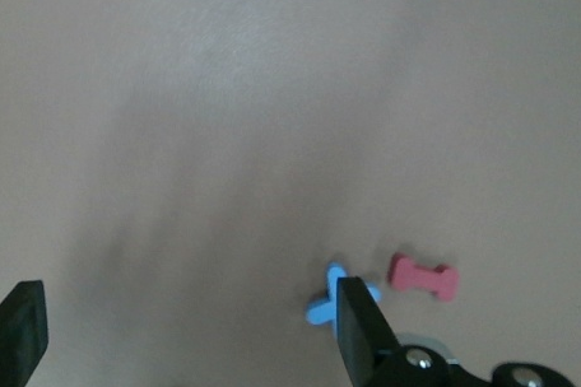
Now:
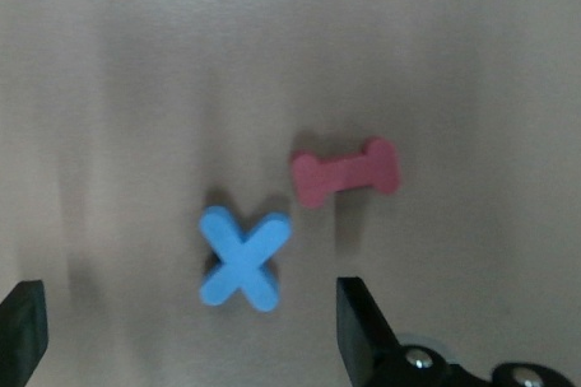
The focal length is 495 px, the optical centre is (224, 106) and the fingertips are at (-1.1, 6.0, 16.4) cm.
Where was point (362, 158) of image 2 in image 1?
[436, 274]
